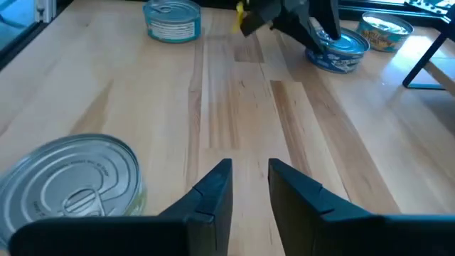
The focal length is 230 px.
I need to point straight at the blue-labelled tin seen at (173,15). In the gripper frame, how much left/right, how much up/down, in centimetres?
Left by 9.6 centimetres; up by 9.3 centimetres.
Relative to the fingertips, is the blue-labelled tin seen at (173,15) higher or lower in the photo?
Higher.
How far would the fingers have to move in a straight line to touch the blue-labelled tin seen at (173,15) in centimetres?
30.0 centimetres.
